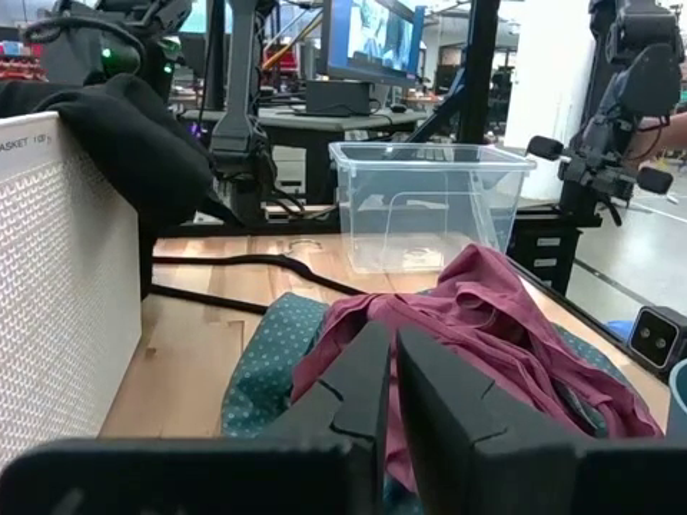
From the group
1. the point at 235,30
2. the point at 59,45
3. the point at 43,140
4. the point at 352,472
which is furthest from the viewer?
the point at 235,30

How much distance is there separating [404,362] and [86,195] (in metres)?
0.266

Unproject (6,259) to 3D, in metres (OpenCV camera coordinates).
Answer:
(-0.143, 0.001, 0.197)

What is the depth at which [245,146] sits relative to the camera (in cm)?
67.7

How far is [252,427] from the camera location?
273 mm

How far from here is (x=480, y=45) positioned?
0.707 m

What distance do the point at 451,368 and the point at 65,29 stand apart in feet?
1.571

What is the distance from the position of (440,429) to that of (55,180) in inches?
9.84

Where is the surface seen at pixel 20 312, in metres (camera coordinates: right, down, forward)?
(-0.145, 0.025, 0.209)

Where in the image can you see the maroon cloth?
(490, 322)

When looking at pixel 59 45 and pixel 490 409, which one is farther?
pixel 59 45

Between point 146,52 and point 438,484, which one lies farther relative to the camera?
point 146,52

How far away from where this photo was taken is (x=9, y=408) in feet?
0.657

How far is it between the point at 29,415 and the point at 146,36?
0.390m

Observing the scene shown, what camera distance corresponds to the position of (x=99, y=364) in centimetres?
31.8

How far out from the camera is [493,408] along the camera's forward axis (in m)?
0.066

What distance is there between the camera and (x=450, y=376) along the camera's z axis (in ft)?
0.252

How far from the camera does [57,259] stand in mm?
249
